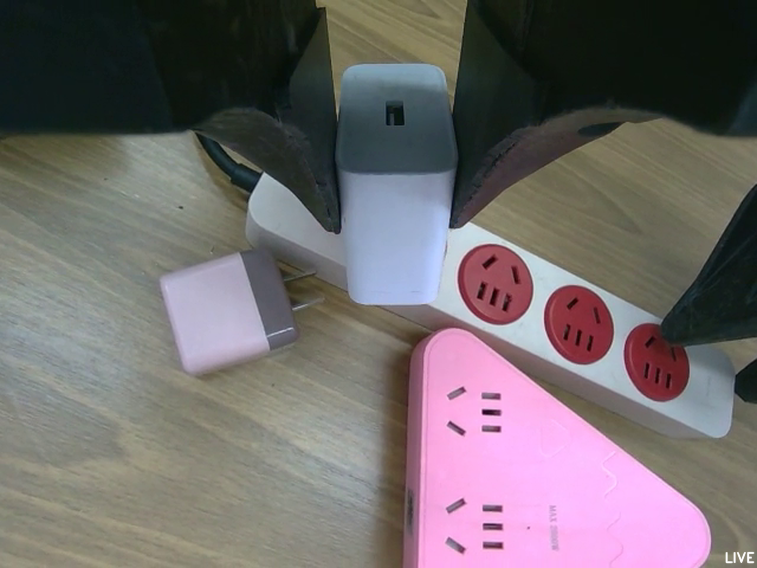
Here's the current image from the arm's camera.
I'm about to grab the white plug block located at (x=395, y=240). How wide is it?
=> 29 millimeters
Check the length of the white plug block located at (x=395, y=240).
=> 74 millimeters
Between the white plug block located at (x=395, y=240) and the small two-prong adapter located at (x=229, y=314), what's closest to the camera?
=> The white plug block
